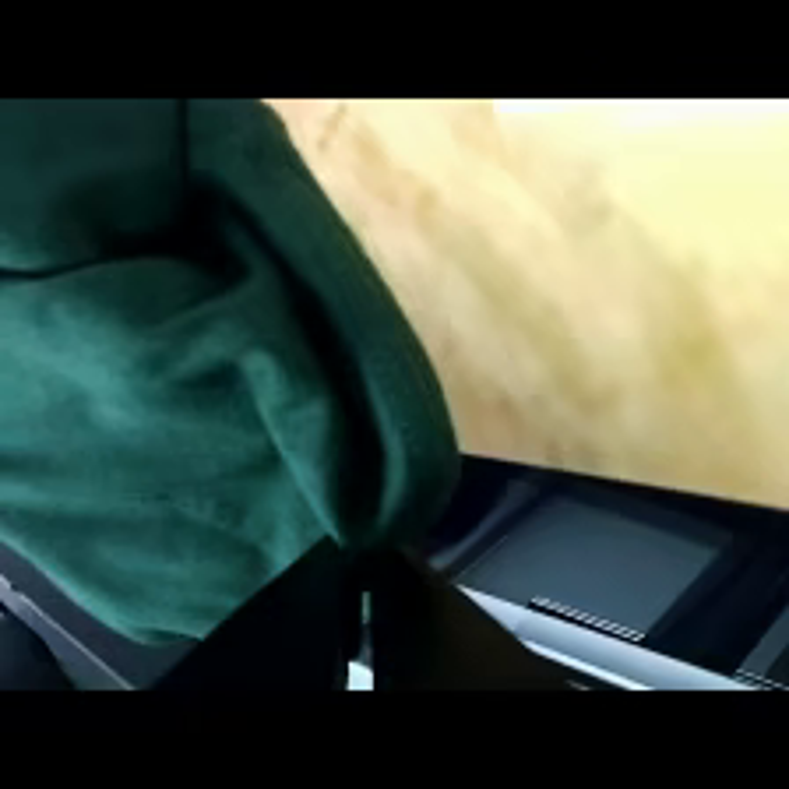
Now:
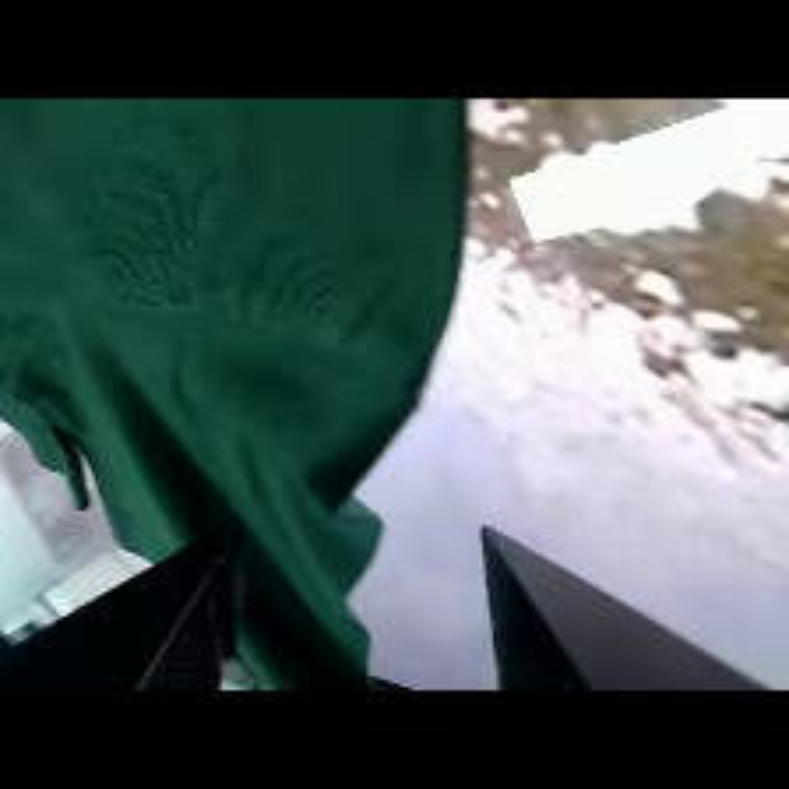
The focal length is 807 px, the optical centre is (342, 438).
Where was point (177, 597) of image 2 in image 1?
on the gripper
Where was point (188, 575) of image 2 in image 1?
on the gripper
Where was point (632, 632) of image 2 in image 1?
on the gripper
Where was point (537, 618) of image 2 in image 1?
on the gripper
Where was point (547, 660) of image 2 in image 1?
on the gripper
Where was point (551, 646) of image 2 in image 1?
on the gripper
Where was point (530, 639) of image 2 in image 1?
on the gripper
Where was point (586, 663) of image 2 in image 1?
on the gripper
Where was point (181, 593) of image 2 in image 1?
on the gripper
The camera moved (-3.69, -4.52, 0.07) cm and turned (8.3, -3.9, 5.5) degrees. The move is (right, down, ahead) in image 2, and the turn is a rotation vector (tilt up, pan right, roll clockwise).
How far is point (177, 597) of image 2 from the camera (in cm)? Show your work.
Same point in image 1: it moves with the camera, so can't triangulate
Estimated depth ~ 15.0 cm
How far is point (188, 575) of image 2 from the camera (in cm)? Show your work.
Same point in image 1: it moves with the camera, so can't triangulate
Estimated depth ~ 16.0 cm
